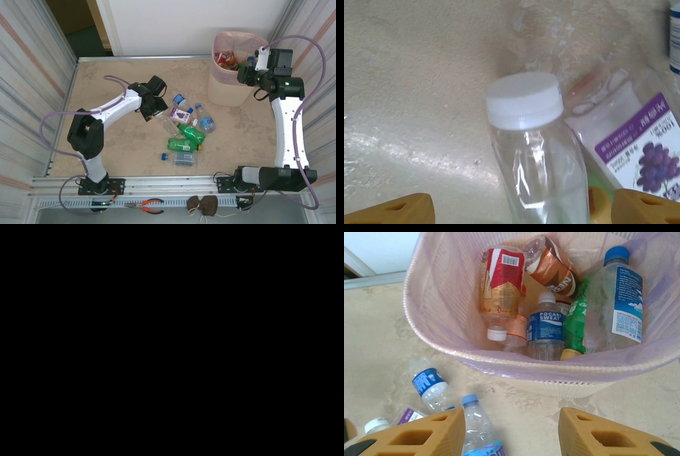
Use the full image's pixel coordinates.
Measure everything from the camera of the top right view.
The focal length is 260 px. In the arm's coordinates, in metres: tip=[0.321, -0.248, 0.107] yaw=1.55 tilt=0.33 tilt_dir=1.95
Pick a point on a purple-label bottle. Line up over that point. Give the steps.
Purple-label bottle: at (643, 149)
Going straight down, the gripper lands at: (479, 116)
Gap right in the picture ≈ 0.095 m
Gap up in the picture ≈ -0.015 m
Picture right, in the arm's axes = (cos(yaw), sin(yaw)) = (cos(1.55), sin(1.55)) = (0.021, 1.000)
Picture up, in the arm's axes = (-sin(yaw), cos(yaw)) = (-1.000, 0.021)
Move = gap right × picture right + gap up × picture up = 0.095 × (0.021, 1.000) + (-0.015) × (-1.000, 0.021) = (0.017, 0.095) m
Target = tip + move = (0.321, -0.248) + (0.017, 0.095) = (0.338, -0.153) m
Distance to move = √(0.017² + 0.095²) = 0.097 m
Lined up already (within 0.02 m)? 0.097 ≥ 0.02, so no
